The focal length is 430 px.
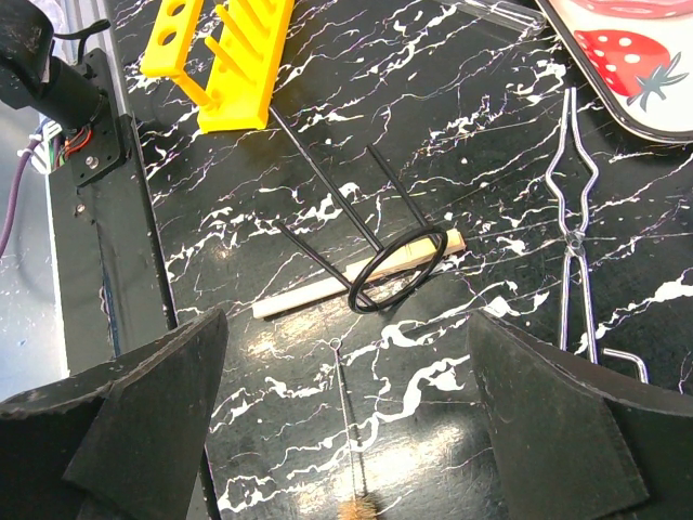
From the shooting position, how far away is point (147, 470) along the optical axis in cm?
9.1

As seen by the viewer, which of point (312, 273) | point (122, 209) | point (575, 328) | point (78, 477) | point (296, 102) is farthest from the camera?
point (122, 209)

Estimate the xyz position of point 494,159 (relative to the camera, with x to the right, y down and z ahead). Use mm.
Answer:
(113, -82, 332)

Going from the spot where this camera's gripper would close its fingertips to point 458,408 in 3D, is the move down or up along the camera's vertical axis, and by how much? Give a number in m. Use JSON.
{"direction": "down", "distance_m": 0.079}

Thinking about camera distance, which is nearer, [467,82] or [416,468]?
[416,468]

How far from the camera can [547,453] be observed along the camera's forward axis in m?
0.089

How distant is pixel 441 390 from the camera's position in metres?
0.295

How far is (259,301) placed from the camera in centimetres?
35.2

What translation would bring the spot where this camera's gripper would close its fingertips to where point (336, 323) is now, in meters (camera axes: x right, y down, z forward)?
(-0.010, 0.027, 0.186)

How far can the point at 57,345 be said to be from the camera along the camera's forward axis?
422 millimetres

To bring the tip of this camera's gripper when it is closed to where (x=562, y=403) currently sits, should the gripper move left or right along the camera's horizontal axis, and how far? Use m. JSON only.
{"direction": "right", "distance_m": 0.043}

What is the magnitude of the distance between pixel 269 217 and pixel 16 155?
1.337 ft

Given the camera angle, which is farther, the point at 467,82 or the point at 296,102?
the point at 296,102

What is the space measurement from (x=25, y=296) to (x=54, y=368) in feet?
0.342

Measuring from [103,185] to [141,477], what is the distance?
470 mm

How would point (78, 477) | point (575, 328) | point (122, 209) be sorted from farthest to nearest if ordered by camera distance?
point (122, 209), point (575, 328), point (78, 477)

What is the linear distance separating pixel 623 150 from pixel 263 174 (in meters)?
0.297

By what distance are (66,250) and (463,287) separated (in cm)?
42.3

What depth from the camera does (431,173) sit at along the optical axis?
1.135 feet

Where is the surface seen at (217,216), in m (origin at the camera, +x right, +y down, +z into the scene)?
(-0.129, -0.047, 0.408)

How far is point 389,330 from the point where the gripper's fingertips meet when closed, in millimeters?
175

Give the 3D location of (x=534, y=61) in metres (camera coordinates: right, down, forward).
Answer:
(0.151, -0.167, 0.345)

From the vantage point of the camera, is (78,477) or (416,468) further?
(416,468)

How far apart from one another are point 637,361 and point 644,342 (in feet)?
0.042

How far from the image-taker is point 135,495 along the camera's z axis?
86 mm

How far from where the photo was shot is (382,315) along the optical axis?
0.324 m

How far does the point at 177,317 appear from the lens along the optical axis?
389 mm
